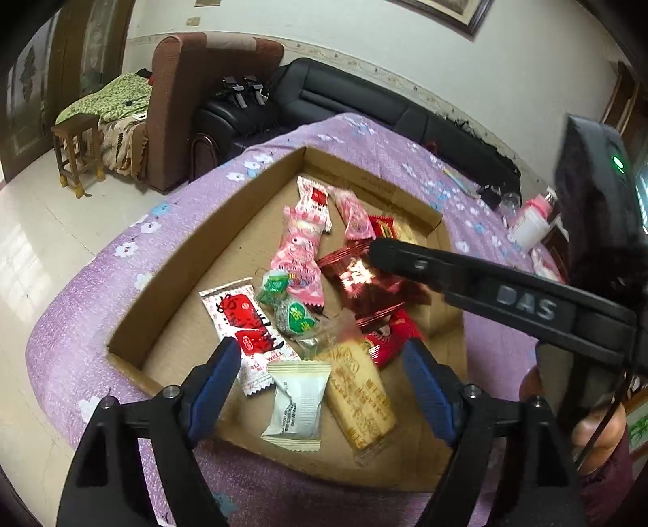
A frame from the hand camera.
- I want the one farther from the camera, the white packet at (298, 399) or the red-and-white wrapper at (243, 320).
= red-and-white wrapper
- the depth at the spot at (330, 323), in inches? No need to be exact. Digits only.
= 6
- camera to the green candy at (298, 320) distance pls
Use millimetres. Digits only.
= 152
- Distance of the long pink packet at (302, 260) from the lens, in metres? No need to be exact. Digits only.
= 0.18
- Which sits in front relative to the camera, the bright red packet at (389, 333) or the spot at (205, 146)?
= bright red packet at (389, 333)
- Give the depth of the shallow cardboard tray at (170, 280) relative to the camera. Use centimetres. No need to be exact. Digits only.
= 13
